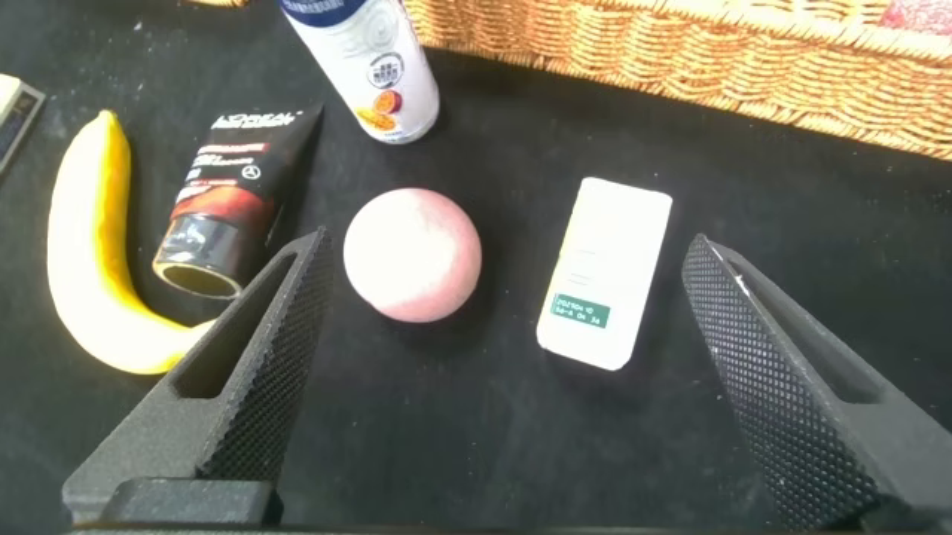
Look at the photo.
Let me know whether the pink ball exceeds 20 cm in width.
No.
